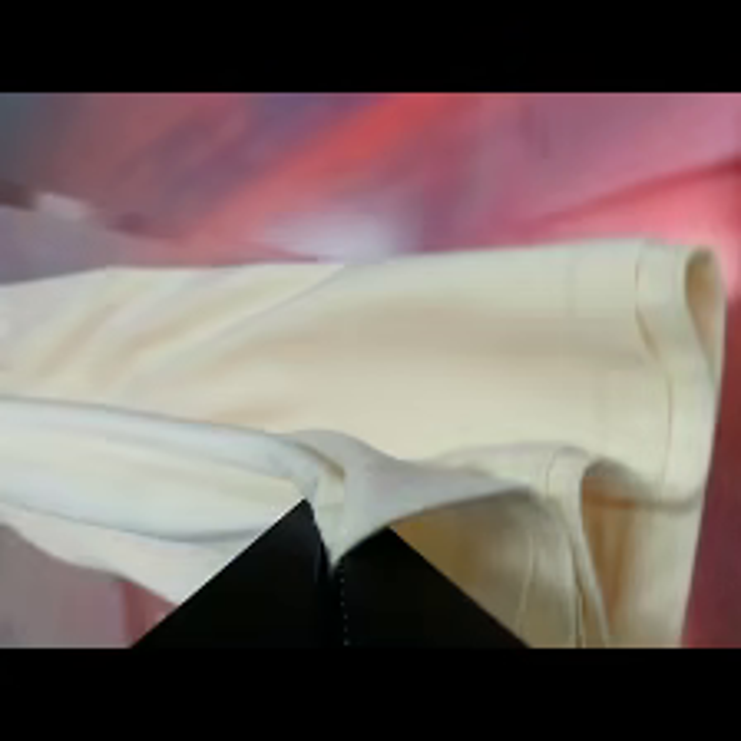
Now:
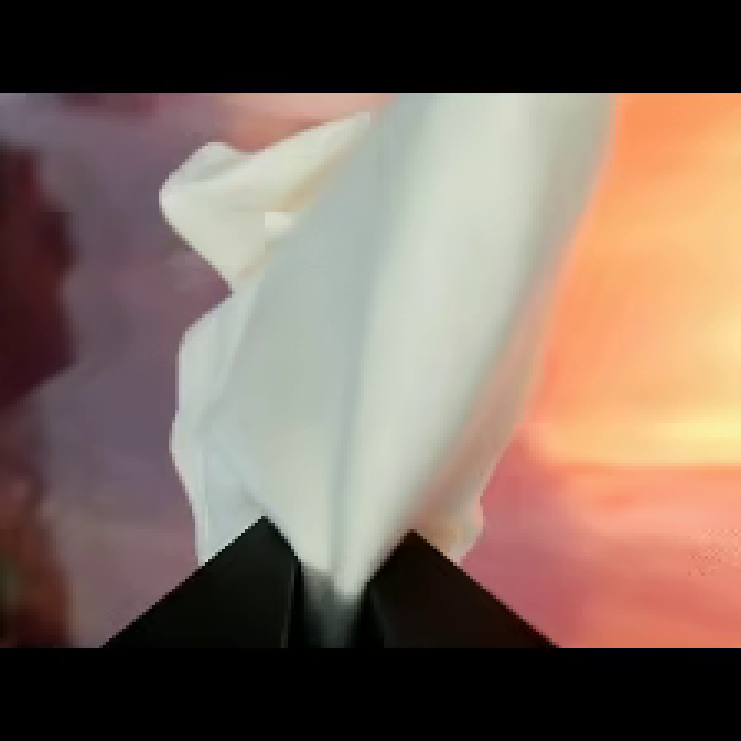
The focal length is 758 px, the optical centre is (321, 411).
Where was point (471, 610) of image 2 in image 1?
on the gripper
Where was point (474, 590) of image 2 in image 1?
on the gripper
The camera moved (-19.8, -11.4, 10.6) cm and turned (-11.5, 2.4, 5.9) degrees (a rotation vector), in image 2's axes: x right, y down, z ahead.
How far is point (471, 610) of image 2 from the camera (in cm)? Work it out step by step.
Same point in image 1: it moves with the camera, so can't triangulate
Depth by eye ≈ 13.4 cm
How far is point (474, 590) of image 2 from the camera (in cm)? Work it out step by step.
Same point in image 1: it moves with the camera, so can't triangulate
Depth by eye ≈ 13.9 cm
